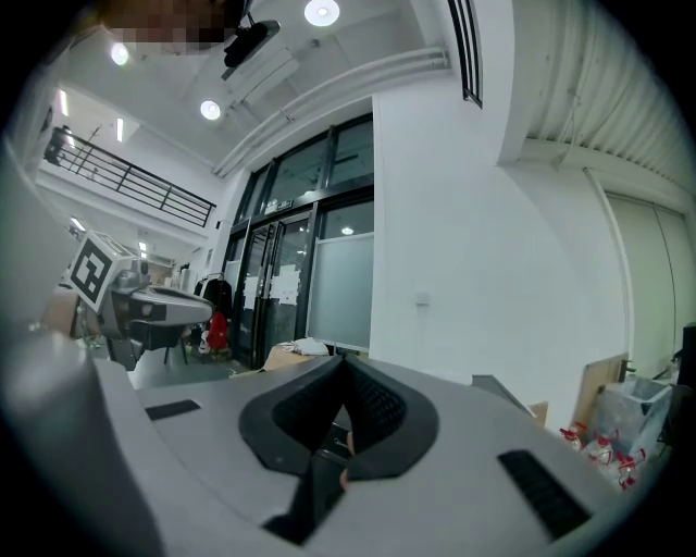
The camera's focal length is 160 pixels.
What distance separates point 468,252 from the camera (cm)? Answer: 101.1 cm
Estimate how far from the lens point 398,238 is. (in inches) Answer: 50.0 in
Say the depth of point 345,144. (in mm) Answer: 2530 mm
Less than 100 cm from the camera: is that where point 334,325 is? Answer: no
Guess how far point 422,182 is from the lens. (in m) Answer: 1.261 m
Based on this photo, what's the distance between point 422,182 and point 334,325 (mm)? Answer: 1677 mm
